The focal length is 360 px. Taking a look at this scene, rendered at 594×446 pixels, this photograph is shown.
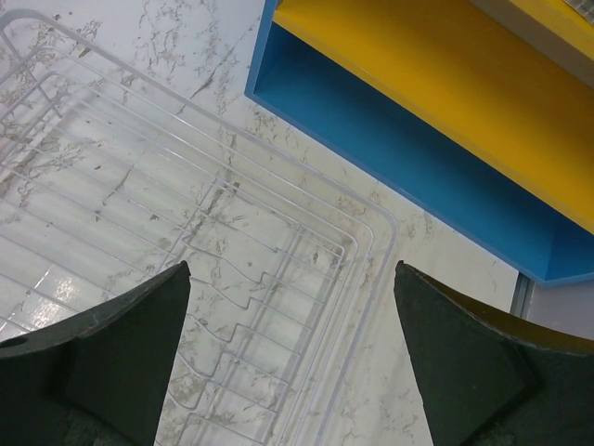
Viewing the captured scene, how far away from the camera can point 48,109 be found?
1.334 feet

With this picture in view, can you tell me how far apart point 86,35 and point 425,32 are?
0.413 m

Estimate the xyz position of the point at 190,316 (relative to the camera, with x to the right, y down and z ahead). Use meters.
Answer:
(-0.111, 0.098, 0.383)

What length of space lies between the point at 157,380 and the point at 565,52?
56.5 centimetres

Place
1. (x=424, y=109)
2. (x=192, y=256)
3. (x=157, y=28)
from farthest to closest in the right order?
1. (x=157, y=28)
2. (x=192, y=256)
3. (x=424, y=109)

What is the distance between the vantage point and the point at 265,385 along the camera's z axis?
0.382m

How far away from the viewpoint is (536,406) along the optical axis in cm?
6.4

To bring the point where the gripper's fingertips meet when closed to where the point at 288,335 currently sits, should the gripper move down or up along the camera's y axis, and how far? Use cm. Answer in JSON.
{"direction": "down", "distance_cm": 10.4}

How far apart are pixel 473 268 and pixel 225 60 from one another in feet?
1.467

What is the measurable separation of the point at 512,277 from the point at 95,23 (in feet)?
2.166

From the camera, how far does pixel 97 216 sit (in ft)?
1.273

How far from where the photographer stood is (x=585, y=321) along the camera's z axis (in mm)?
469

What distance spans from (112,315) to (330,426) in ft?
1.188

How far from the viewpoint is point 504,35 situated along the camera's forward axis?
0.447 m

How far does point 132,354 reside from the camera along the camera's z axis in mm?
99

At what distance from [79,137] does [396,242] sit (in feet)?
1.335

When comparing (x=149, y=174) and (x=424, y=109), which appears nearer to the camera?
(x=424, y=109)

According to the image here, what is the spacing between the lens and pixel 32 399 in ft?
0.203

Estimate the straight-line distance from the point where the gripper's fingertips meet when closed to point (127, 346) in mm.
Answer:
69

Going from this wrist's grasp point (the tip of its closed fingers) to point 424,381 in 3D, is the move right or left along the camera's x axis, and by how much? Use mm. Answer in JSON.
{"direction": "right", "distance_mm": 44}

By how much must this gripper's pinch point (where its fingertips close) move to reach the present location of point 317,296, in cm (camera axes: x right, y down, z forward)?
(2.8, 6.5, 27.9)

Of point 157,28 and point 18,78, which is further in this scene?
point 157,28

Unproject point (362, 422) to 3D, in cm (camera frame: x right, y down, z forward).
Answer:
(7.4, 21.9, 39.7)

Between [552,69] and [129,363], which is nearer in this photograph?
[129,363]

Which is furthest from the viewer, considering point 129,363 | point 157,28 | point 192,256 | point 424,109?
point 157,28

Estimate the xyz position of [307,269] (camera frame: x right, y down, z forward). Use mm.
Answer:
(15, 55, 435)

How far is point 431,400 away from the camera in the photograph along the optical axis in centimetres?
11.2
